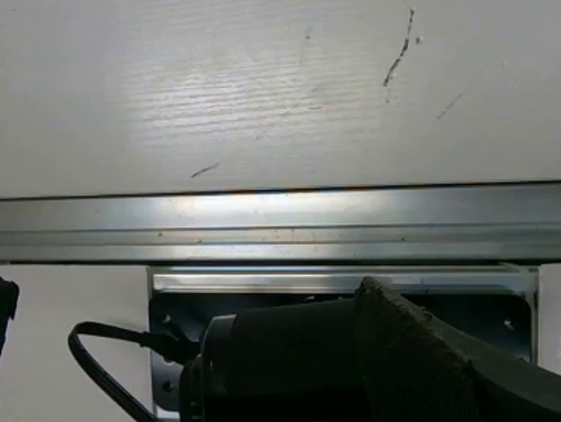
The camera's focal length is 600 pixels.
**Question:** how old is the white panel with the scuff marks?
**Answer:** Can't tell from a photo.

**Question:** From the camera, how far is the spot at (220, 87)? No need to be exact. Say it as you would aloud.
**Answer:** thirteen inches

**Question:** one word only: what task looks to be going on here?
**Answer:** Unclear

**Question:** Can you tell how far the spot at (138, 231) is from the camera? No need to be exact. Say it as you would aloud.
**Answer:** thirteen inches

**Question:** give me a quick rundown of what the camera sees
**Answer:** A scuffed white surface with faint grain fills the top, with a silver metal strip running across below it. Under that is a black panel in a metal frame, set against a pale surface. A dark cylindrical device with a black cable and a rough-edged dark piece sit in front of it.

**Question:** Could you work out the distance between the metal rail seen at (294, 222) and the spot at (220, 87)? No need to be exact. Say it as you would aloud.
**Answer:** three inches

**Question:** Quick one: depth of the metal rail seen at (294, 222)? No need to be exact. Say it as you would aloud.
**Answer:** thirteen inches

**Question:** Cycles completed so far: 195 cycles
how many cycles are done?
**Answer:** 195 cycles are done so far.

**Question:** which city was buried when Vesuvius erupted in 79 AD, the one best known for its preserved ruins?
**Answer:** That was Pompeii.

